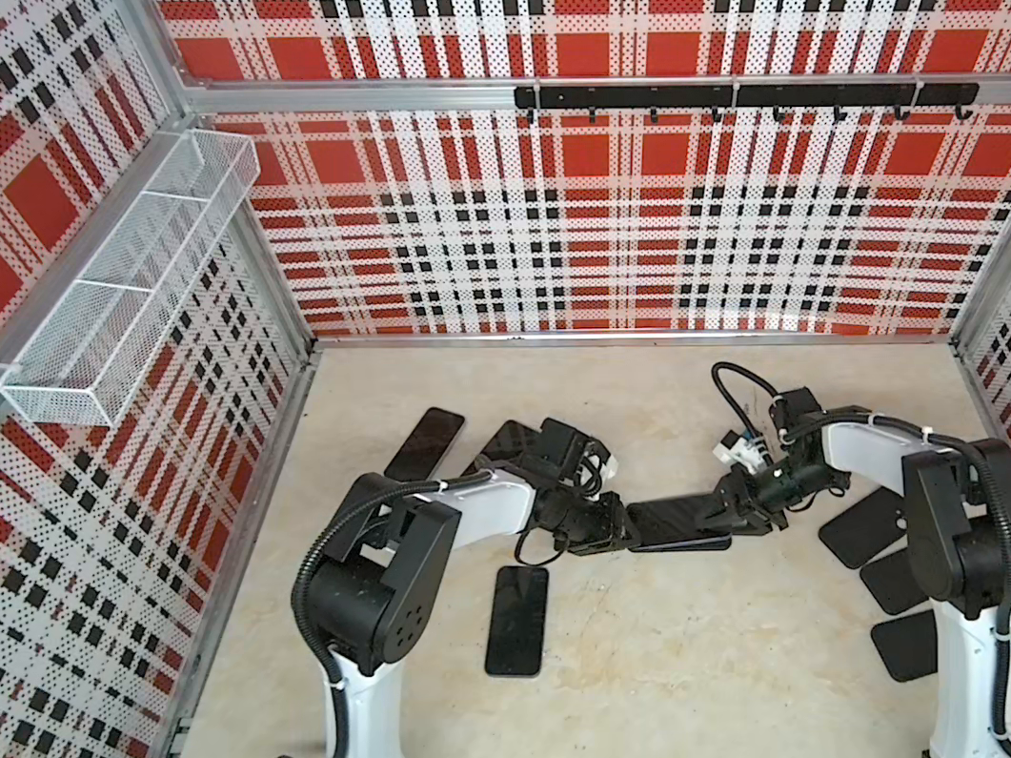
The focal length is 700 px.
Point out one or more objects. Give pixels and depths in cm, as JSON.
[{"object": "black smartphone", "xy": [515, 647], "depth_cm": 88.3}, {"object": "white wire mesh shelf", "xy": [82, 365], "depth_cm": 69.2}]
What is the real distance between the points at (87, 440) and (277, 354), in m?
0.467
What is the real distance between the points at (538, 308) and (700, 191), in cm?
36.1
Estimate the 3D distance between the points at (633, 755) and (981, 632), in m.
0.420
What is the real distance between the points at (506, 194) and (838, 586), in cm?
74.1
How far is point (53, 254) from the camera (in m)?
0.721
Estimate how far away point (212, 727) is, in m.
0.835
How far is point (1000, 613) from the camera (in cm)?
59.0
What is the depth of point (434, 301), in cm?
122.9
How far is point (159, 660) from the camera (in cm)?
88.2
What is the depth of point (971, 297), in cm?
120.1
